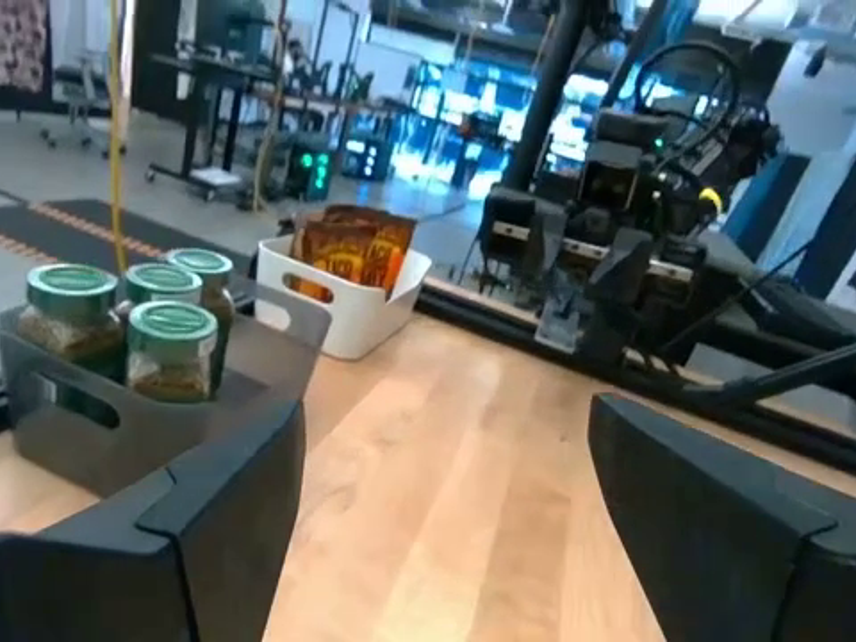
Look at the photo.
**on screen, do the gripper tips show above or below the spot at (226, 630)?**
above

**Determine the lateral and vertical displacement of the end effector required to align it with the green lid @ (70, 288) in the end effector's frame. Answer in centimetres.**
left by 18.0 cm, down by 2.9 cm

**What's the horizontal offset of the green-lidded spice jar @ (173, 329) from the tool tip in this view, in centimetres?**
left by 12.2 cm

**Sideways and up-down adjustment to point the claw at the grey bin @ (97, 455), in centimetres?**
left by 17.2 cm, down by 11.9 cm

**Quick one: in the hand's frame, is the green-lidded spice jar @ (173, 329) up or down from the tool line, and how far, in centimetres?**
down by 4.7 cm

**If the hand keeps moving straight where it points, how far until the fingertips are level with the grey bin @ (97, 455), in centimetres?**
17.5 cm

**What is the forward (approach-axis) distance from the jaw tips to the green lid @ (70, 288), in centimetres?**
19.5 cm

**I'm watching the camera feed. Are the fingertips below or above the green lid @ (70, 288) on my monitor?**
below

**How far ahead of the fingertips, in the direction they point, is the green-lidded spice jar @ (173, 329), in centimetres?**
18.2 cm

